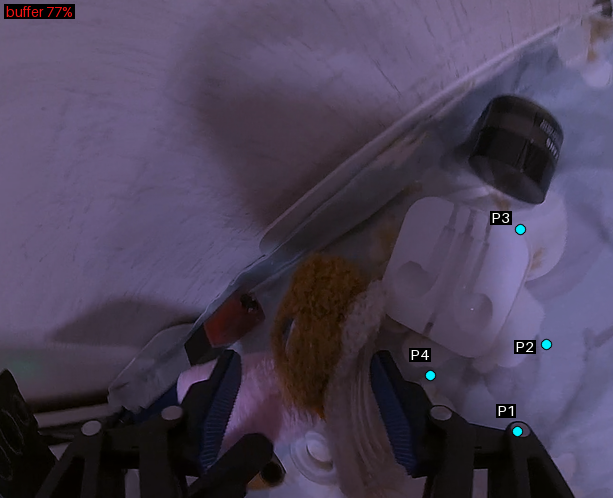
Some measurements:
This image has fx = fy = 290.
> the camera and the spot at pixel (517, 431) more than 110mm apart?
Nope
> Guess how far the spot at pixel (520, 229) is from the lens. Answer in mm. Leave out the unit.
108
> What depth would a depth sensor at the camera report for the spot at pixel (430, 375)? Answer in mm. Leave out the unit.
129
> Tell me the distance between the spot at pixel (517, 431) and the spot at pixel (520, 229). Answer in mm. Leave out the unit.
91
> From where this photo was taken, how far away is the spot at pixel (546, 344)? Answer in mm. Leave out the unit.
94
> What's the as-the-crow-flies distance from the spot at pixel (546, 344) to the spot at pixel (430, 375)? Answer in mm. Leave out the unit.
64
